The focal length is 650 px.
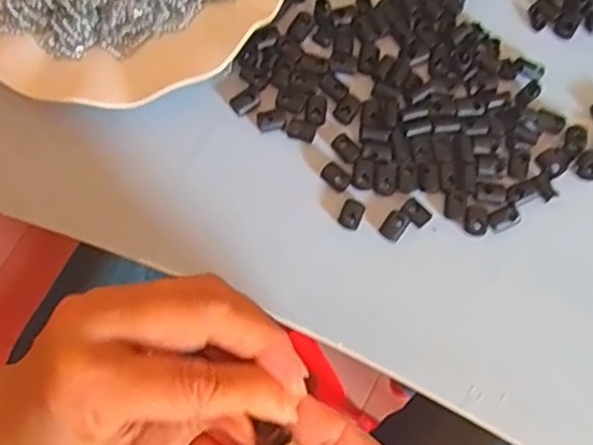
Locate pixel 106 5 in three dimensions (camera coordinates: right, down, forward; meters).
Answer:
(-0.097, -0.111, 0.324)

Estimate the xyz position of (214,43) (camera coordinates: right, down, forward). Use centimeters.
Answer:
(-4.2, -9.1, 32.6)

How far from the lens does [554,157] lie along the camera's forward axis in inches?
13.25

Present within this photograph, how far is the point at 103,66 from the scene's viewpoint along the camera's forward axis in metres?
0.33

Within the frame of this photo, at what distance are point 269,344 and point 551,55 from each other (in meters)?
0.23

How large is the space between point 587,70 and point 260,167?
183mm

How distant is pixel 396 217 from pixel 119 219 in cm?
14.1

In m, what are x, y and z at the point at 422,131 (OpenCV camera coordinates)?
(0.065, -0.047, 0.336)

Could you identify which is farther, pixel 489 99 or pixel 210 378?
pixel 489 99

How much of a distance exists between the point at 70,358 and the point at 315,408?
3.67 inches

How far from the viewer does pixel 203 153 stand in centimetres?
33.5

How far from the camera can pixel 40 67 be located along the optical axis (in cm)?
32.0

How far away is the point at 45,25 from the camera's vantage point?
32.4 centimetres

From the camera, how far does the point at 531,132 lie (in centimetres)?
33.9

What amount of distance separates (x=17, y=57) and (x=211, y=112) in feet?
0.33

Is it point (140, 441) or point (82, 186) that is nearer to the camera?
point (140, 441)

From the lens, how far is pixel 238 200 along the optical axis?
33.6 centimetres

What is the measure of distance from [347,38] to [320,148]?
0.206ft

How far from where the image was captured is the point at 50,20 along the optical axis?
0.32 m

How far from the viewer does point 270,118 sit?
0.34 metres

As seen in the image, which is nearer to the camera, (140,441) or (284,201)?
(140,441)
